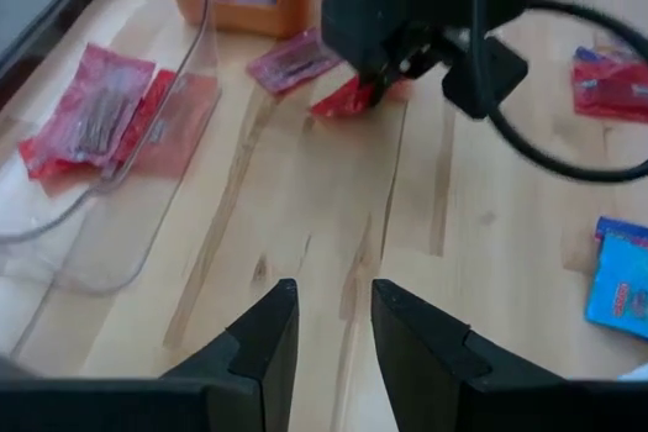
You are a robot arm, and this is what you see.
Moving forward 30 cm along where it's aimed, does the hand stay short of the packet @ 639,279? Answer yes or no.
No.
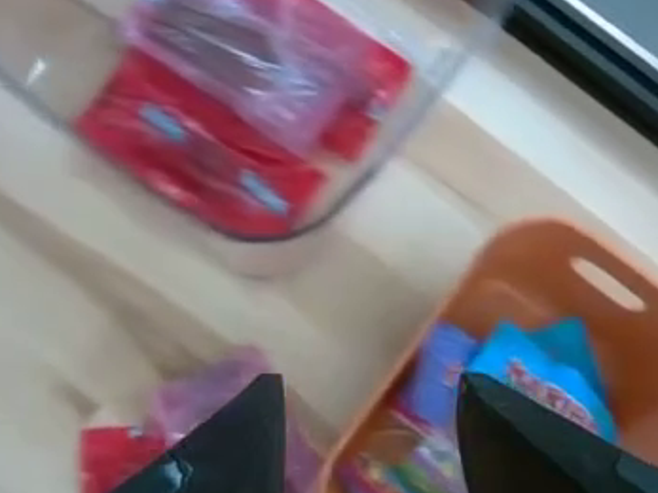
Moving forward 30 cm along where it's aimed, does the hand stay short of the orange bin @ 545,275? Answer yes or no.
No.
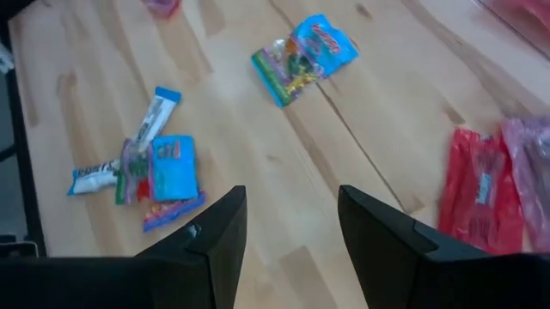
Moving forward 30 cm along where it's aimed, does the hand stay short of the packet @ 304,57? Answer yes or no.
No.
